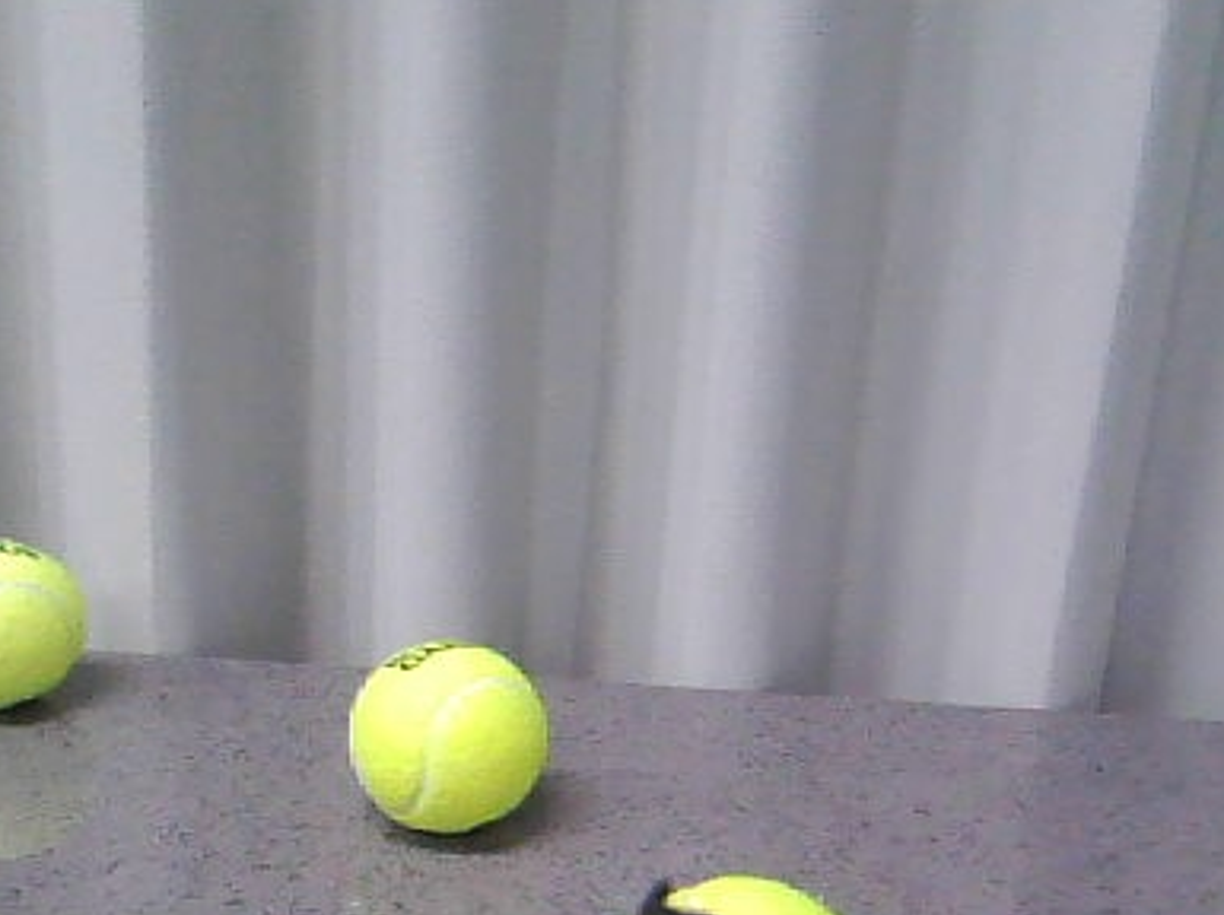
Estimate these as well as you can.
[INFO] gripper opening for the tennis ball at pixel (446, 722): 6.7 cm.
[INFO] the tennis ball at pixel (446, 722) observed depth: 51.5 cm.
